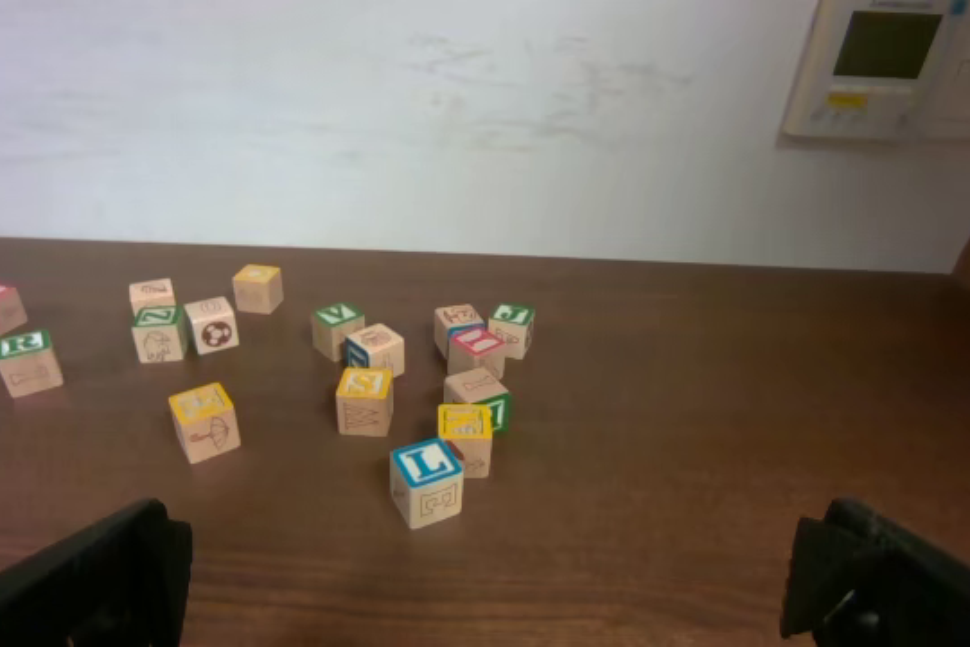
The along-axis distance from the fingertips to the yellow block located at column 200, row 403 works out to 22cm.
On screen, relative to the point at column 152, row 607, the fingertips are higher.
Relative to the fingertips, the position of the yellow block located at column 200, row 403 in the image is higher.
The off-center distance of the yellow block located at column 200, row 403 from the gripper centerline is 15cm to the left.
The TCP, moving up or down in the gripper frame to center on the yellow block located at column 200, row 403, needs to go 11cm down.
